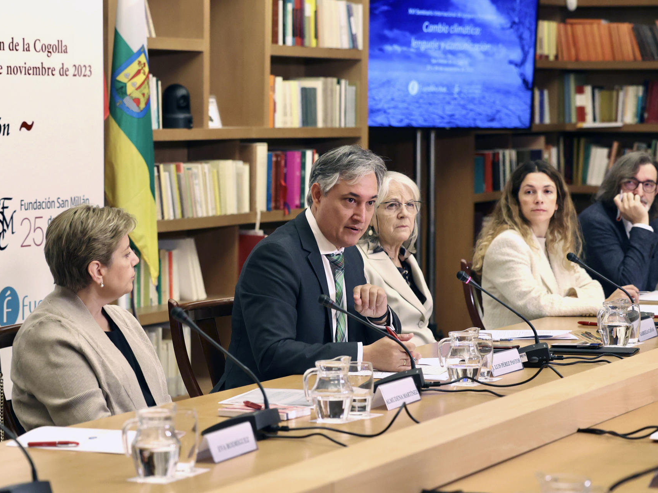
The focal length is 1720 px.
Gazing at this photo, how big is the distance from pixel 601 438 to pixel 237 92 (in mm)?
5452

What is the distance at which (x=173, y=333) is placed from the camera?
4825mm

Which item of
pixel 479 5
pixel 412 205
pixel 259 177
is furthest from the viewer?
pixel 479 5

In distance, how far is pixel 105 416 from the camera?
4.03 meters

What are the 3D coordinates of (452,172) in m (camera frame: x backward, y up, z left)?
(-11.51, 0.50, -0.83)

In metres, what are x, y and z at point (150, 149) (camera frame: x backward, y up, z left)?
(-7.00, 0.40, 0.72)

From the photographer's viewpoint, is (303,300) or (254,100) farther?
(254,100)

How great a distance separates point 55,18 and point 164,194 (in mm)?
1547

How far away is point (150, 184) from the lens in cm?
701

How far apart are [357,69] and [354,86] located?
0.30ft

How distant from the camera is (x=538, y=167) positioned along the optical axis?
7.30 m

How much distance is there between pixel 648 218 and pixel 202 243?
219cm

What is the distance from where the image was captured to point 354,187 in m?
4.77

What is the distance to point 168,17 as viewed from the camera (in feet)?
25.8

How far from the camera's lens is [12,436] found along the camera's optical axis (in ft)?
8.47

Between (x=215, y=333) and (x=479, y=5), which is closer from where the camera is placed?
(x=215, y=333)

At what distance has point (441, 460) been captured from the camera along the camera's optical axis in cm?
265

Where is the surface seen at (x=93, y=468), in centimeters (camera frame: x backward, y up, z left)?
(-277, -36, 38)

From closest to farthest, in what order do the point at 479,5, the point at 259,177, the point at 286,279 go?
the point at 286,279 → the point at 259,177 → the point at 479,5

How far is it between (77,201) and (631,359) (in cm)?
289

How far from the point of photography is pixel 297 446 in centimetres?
296

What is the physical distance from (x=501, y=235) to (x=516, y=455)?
379 cm

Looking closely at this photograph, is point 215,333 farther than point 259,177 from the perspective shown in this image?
No
